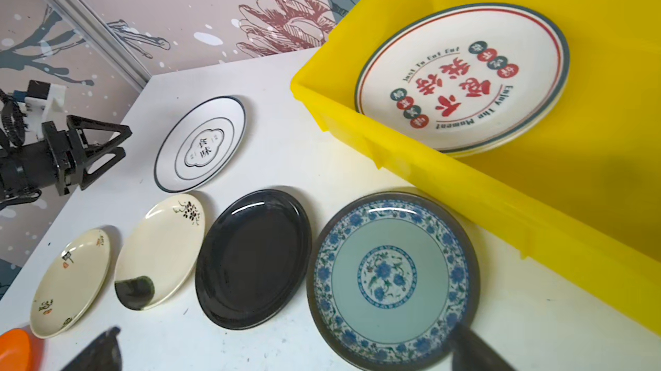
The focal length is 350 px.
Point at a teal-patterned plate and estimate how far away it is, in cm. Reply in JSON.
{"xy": [391, 276], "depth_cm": 32.1}
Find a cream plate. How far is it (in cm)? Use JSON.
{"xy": [77, 271], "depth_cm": 55.3}
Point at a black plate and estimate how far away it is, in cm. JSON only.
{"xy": [259, 240], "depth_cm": 41.2}
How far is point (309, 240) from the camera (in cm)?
36.8
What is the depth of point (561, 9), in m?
0.348
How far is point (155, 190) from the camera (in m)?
0.583
